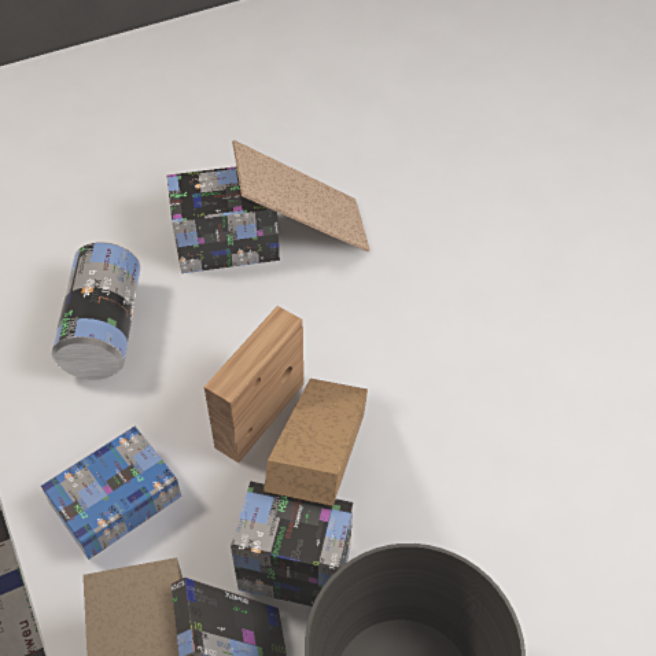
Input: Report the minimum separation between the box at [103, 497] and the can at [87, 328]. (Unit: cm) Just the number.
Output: 7.1
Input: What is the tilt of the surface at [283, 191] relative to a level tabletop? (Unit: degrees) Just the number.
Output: 40
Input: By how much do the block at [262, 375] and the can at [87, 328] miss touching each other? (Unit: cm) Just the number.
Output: 11.3
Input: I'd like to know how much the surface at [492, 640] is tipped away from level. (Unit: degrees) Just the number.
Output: 79
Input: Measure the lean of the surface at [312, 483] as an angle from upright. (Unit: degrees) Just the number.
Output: 34
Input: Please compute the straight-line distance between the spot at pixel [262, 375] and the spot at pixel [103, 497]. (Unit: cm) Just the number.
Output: 16.6
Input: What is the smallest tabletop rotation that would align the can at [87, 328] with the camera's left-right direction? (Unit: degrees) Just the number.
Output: 89
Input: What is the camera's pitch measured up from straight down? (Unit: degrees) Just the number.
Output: 37
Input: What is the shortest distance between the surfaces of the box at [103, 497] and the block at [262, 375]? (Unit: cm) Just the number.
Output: 5.0
